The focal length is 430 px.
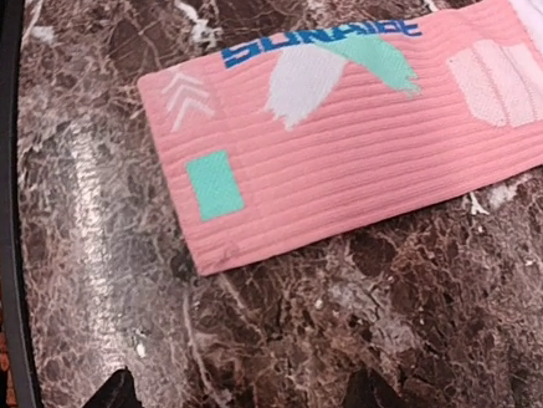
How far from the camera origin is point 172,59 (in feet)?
0.545

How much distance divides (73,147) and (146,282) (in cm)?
6.1

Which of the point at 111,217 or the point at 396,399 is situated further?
the point at 111,217

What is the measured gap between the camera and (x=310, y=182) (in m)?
0.142

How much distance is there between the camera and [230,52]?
0.504 feet

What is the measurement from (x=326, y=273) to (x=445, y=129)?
7.6 cm

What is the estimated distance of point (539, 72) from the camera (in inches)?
6.44

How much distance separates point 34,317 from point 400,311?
0.134 m

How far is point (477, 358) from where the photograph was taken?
0.476ft

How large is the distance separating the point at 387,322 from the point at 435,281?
0.025m

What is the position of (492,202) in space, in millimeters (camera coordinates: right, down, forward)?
(93, 0, 162)

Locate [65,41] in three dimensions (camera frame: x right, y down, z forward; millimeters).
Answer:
(-92, -72, 165)

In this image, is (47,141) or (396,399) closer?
(396,399)

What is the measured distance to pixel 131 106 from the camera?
0.159m

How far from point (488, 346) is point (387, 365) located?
0.044 metres

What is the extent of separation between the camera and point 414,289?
0.150 metres

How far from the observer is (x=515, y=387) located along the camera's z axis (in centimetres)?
14.3

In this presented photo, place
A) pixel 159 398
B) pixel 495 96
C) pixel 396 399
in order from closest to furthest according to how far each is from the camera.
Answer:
pixel 396 399, pixel 159 398, pixel 495 96

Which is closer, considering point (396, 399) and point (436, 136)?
point (396, 399)

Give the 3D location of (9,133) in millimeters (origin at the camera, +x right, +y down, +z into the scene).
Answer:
(-109, -28, 152)

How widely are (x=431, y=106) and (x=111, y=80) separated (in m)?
0.132

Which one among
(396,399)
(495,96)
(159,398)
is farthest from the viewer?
(495,96)

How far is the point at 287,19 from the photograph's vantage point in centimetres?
17.6
